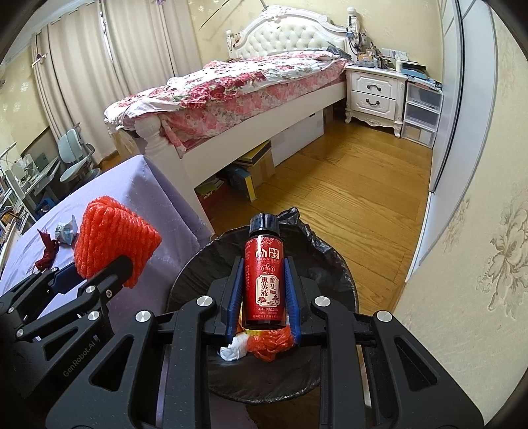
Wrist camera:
To grasp the red-labelled bottle located at (264, 297), the gripper must open about two centimetres.
Of the two, the red-labelled bottle located at (264, 297) and the red plastic bag located at (266, 344), the one nearest the camera is the red-labelled bottle.
